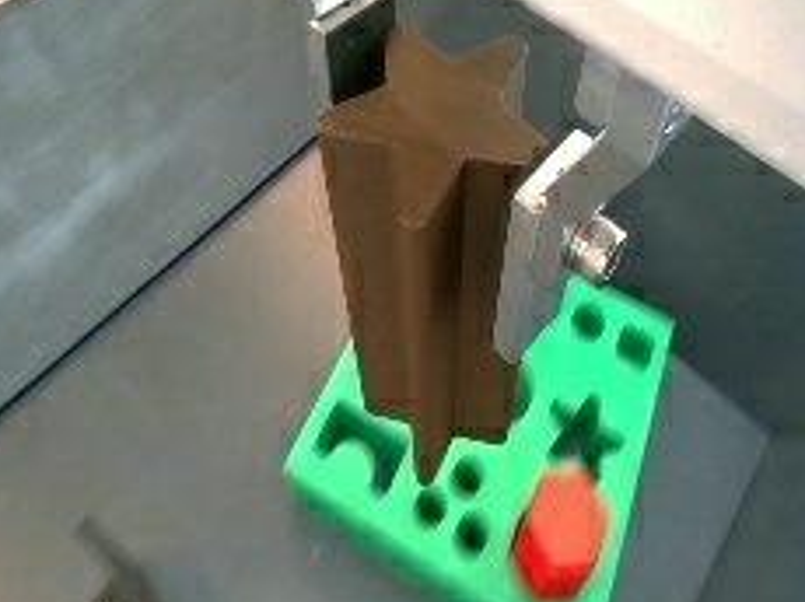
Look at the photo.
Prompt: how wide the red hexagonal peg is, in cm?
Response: 4.6 centimetres

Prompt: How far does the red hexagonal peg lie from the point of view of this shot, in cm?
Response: 31.8 centimetres

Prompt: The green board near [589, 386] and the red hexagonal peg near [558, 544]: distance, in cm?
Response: 13.4 centimetres

